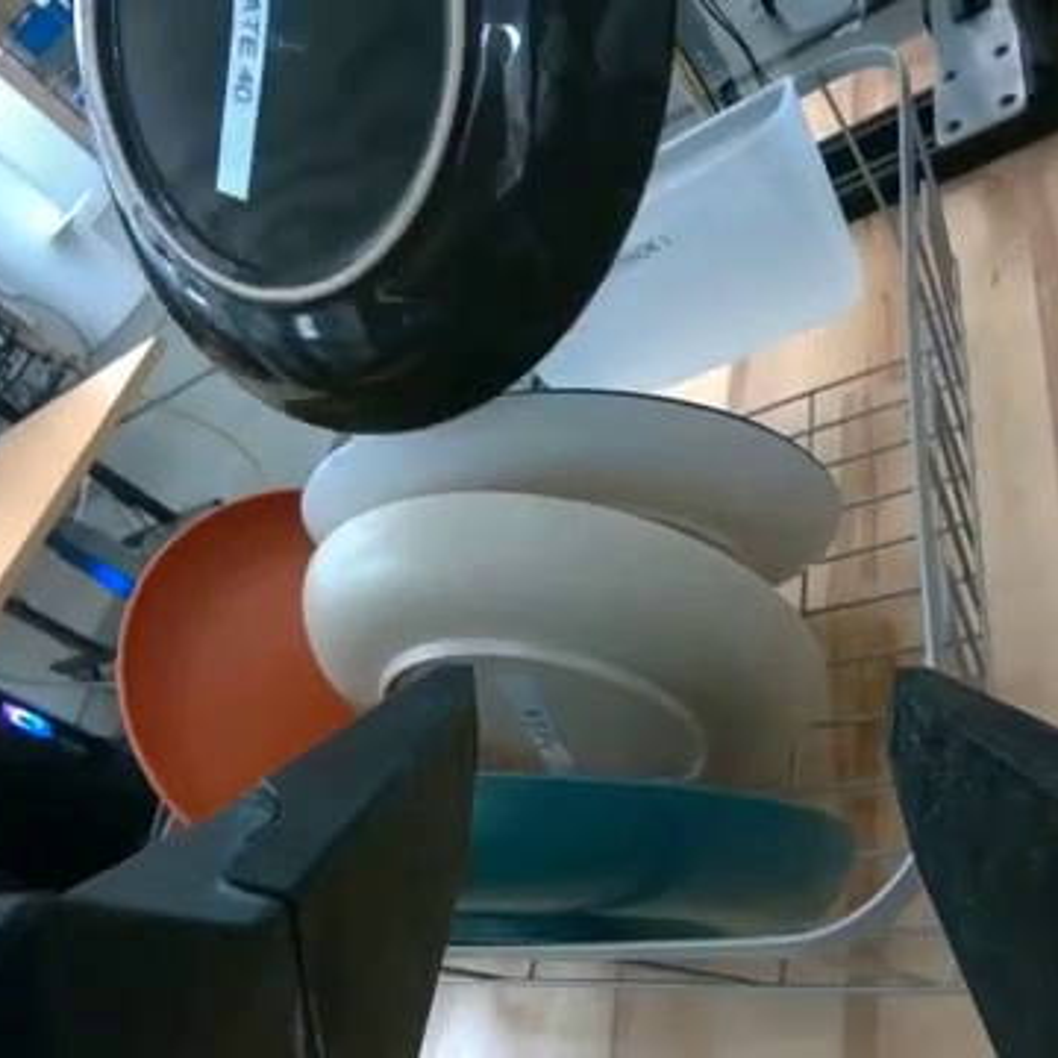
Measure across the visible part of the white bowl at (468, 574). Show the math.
Real size ≈ 17.8 cm
Opposite edges: (316, 556), (823, 707)
Size in pixels = √((823 - 316)² + (707 - 556)²) = 529 px
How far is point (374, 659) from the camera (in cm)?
31.7
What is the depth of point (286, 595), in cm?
42.0
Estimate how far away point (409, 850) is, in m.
0.079
